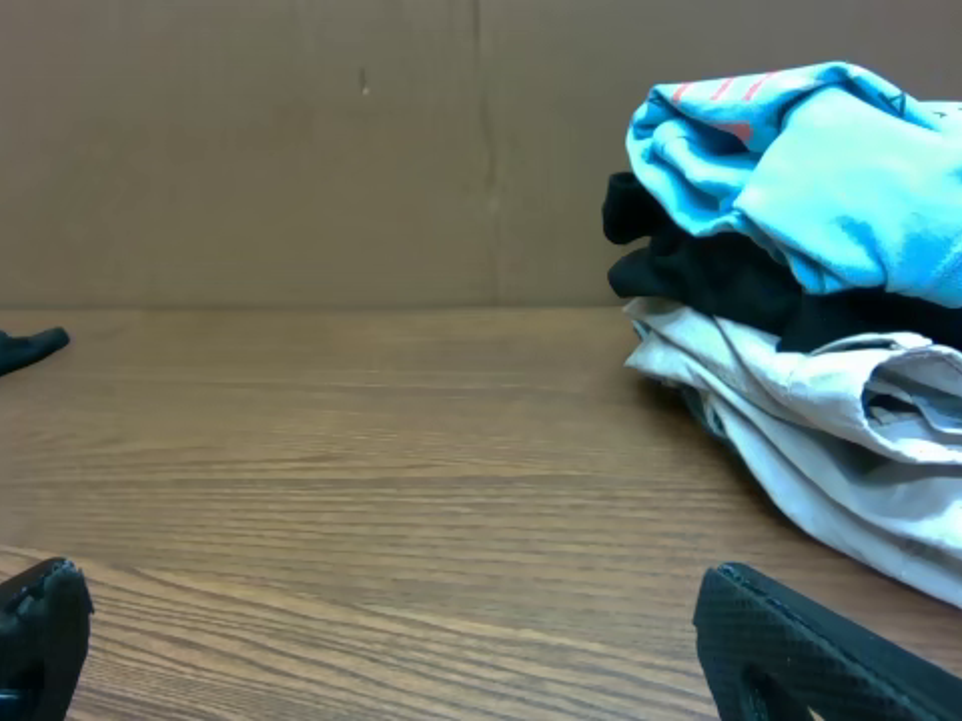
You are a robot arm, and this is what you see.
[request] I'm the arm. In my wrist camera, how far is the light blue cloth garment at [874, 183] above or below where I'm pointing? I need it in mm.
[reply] 25 up
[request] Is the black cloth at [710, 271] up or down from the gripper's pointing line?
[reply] down
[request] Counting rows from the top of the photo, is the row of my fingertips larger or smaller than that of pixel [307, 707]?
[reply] smaller
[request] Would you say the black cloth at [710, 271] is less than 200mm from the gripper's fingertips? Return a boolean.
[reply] false
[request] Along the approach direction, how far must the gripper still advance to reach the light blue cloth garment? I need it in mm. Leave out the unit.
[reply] 213
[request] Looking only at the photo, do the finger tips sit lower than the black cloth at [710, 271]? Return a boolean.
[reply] true
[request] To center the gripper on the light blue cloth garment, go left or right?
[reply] right
